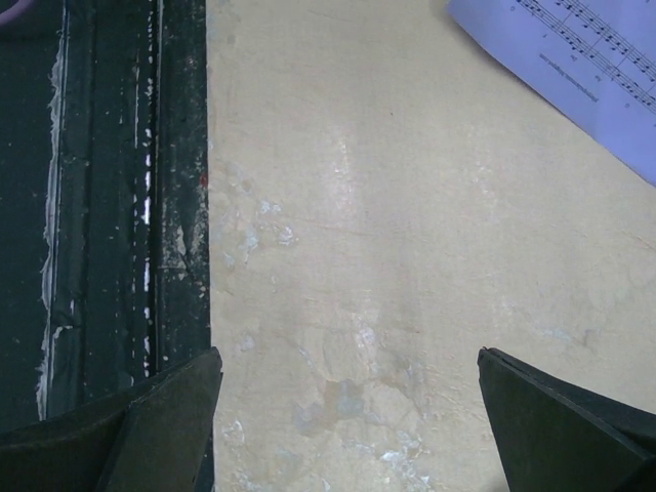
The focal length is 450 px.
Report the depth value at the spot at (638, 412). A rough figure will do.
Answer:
Around 0.08 m.
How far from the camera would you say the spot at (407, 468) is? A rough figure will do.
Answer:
Around 0.28 m.
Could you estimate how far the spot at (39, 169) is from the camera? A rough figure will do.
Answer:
Around 0.31 m.
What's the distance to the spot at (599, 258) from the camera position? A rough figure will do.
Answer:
Around 0.30 m.
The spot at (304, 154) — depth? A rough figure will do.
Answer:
Around 0.32 m.
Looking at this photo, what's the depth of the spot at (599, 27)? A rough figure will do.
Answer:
Around 0.29 m.
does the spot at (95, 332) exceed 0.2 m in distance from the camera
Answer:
Yes.
